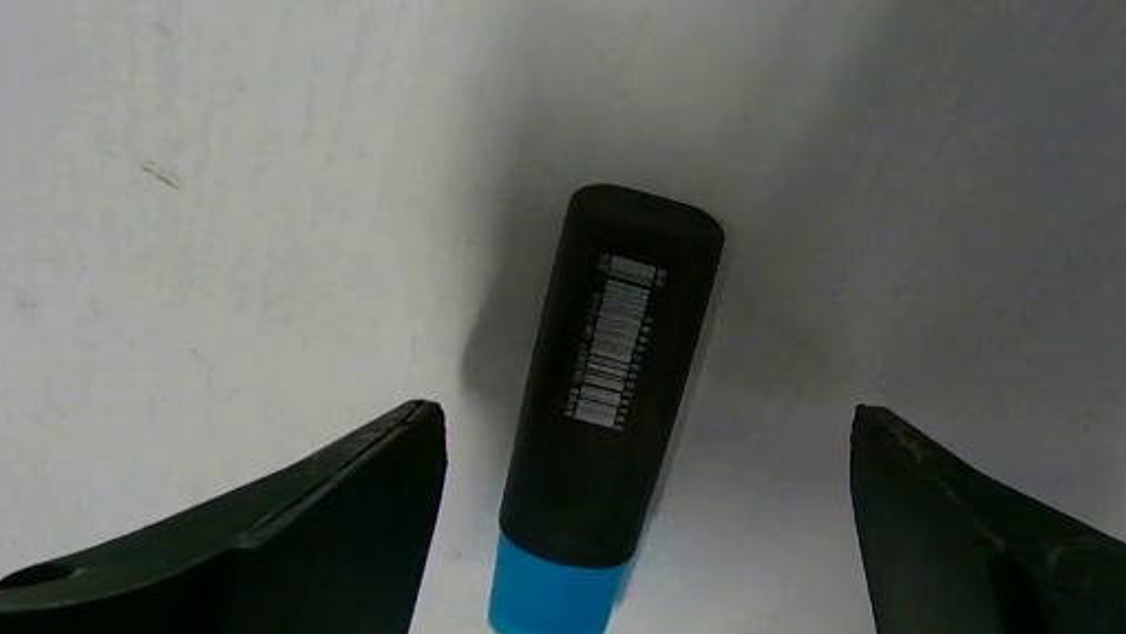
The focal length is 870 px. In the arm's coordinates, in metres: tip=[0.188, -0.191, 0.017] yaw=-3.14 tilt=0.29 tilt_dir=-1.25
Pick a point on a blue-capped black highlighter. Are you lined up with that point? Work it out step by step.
Blue-capped black highlighter: at (639, 257)
Spot straight below the gripper: (643, 424)
Gap right in the image ≈ 0.000 m
Gap up in the image ≈ 0.033 m
Image right, in the arm's axes = (cos(yaw), sin(yaw)) = (cos(-3.14), sin(-3.14)) = (-1.000, -0.002)
Image up, in the arm's axes = (-sin(yaw), cos(yaw)) = (0.002, -1.000)
Move = gap right · image right + gap up · image up = 0.000 · (-1.000, -0.002) + 0.033 · (0.002, -1.000) = (0.000, -0.033) m
New position = tip + move = (0.188, -0.191) + (0.000, -0.033) = (0.188, -0.224) m
Distance to move = √(0.000² + (-0.033)²) = 0.033 m
Lined up (within 0.02 m)? 0.033 ≥ 0.02, so no
